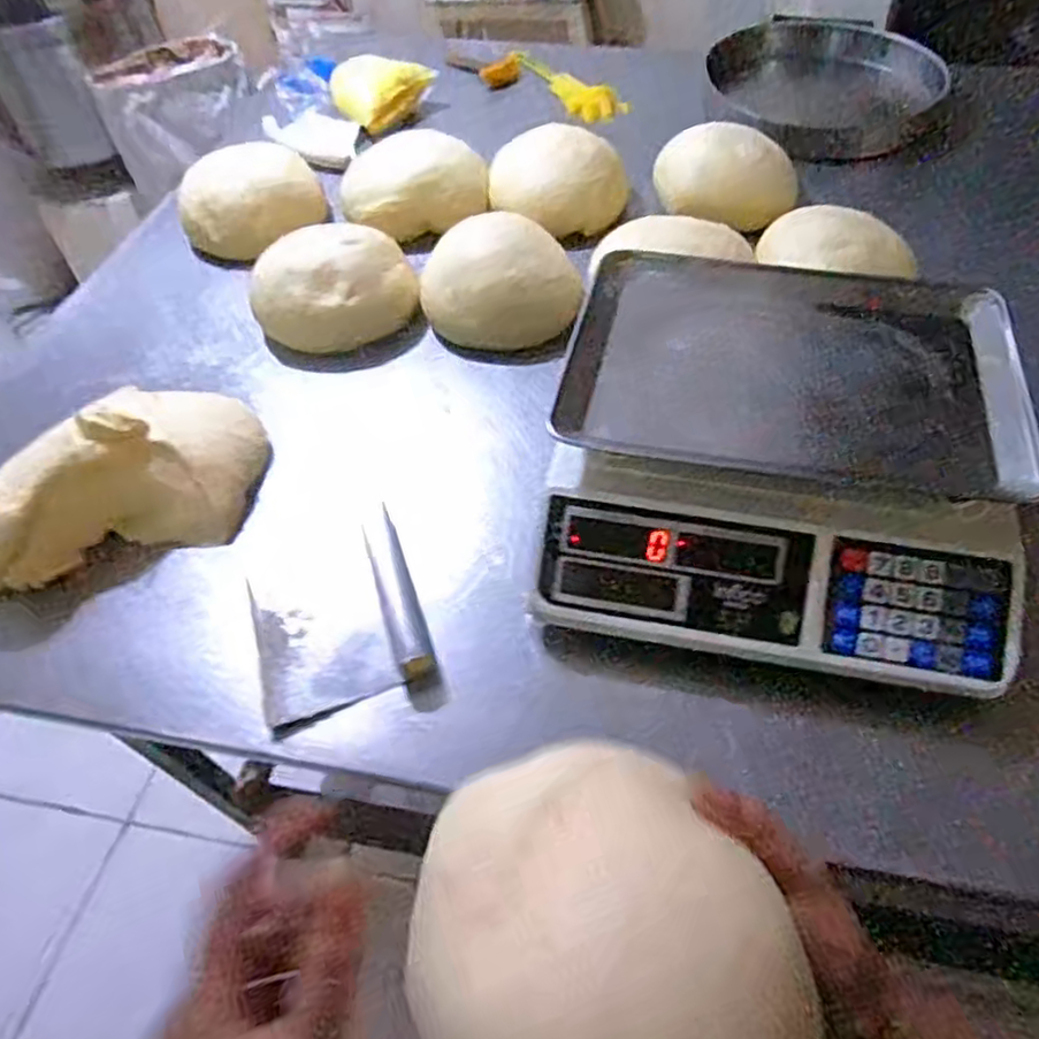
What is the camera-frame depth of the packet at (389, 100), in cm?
102.3
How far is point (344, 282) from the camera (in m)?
0.70
